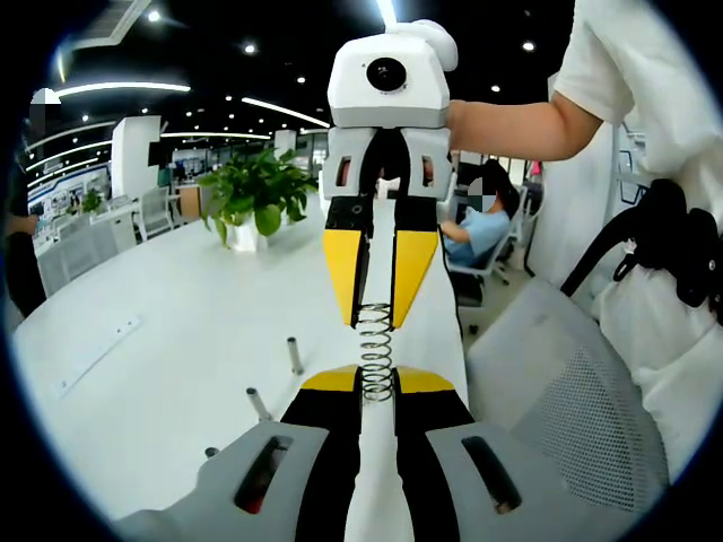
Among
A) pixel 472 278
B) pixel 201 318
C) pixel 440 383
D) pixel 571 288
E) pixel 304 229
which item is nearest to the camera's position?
pixel 440 383

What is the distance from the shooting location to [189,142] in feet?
13.84

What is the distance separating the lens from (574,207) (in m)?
1.70

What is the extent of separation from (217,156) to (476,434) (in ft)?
23.17

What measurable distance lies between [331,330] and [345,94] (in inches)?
13.24

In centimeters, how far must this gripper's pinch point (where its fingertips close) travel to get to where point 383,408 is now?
17.2

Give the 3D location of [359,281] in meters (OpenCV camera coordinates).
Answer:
(-0.006, 0.009, 0.118)

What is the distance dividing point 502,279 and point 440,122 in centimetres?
273.3

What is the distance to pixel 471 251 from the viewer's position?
1.04m

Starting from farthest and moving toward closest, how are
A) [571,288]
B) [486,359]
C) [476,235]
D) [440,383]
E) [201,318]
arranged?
[476,235]
[201,318]
[486,359]
[571,288]
[440,383]

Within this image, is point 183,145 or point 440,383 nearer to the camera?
point 440,383

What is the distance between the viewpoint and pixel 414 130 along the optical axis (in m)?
0.14

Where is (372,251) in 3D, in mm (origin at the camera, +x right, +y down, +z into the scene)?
(1, -39, 717)

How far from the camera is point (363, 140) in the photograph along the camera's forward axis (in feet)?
0.45

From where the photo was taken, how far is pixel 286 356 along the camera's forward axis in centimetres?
30.9

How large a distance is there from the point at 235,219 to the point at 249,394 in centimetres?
54.7

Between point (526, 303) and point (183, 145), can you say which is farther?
point (183, 145)

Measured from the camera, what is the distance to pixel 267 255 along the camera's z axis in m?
0.63

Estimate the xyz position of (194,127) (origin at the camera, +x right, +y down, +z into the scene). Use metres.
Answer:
(-4.570, -3.542, 4.126)

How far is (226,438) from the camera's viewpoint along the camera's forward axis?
0.17 meters

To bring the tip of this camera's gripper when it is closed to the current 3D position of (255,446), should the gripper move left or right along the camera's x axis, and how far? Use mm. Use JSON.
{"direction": "left", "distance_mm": 35}

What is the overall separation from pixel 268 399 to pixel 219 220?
0.56 metres

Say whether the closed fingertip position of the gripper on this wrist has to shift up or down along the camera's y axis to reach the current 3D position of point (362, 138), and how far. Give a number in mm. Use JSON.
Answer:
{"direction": "up", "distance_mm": 139}

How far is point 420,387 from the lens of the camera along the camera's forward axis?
85mm

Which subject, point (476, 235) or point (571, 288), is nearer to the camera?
point (571, 288)

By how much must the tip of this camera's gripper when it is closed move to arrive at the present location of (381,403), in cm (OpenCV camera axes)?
(0.8, 10.9, 13.7)

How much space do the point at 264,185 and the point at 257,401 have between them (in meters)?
0.52
